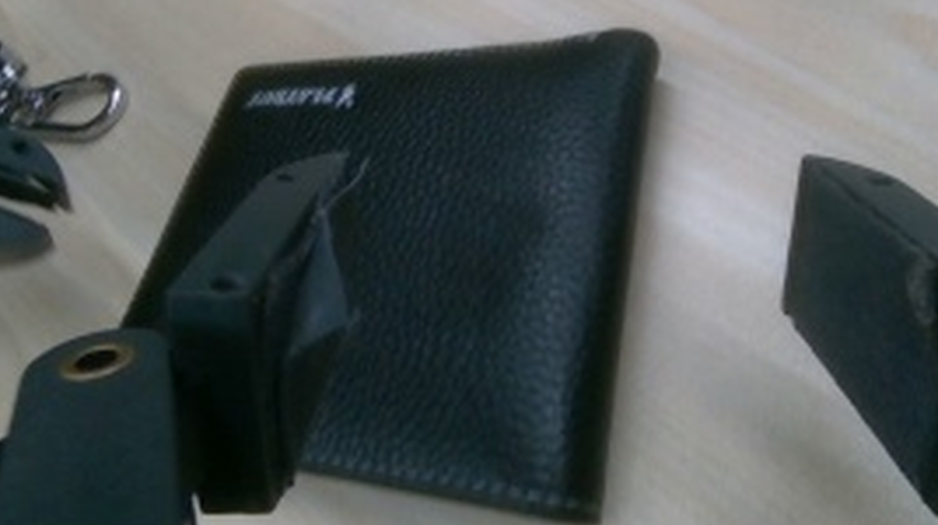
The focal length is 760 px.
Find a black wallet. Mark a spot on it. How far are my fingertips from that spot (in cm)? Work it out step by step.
Where the fingertips would meet: at (562, 198), depth ~ 11.2 cm
Black wallet: at (491, 134), depth ~ 16.6 cm
Forward = object depth - fingertip depth = 16.6 - 11.2 = 5.4 cm
Right of the fingertips ~ -1.1 cm
Down from the fingertips ~ -1.1 cm
Distance = sqrt(forward**2 + right**2 + down**2) = sqrt(5.4**2 + (-1.1)**2 + (-1.1)**2) = 5.6 cm
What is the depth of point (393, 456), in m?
0.137
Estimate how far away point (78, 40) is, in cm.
25.8
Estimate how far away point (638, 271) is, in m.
0.155
